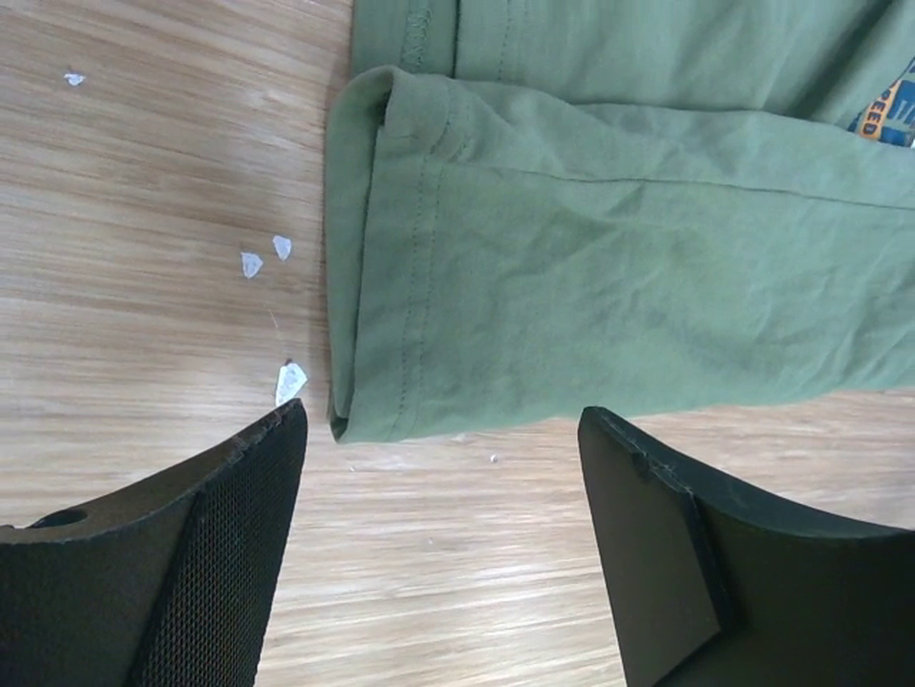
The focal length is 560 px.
How much left-right adjustment before the fingers are lined up with the green cloth @ 644,242 in m?
=> right by 0.08
From the camera, how far is the green cloth @ 644,242 in m? Leave out the unit.
=> 0.23
